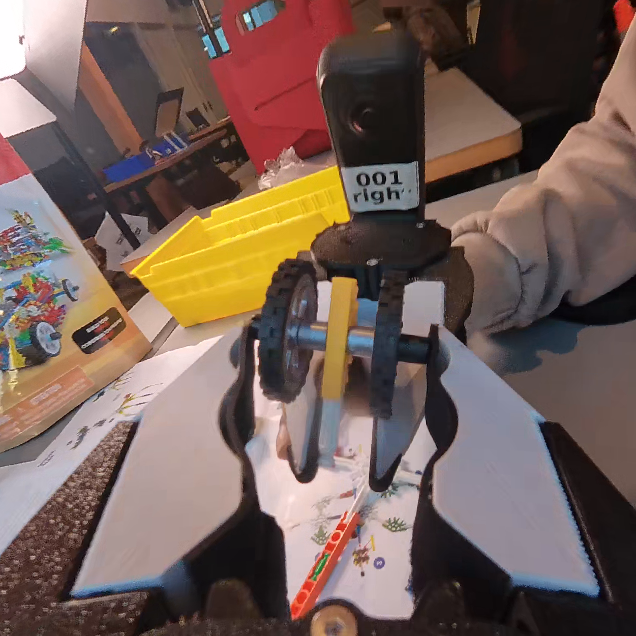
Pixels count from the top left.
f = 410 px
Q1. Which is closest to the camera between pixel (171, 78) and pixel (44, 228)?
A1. pixel (44, 228)

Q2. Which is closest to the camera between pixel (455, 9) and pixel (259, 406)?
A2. pixel (259, 406)

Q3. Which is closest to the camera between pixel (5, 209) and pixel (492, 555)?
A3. pixel (492, 555)

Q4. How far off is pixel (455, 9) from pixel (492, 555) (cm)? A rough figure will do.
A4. 553

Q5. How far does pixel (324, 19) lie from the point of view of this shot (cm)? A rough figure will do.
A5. 94

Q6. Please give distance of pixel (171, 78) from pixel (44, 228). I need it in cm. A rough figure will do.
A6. 562

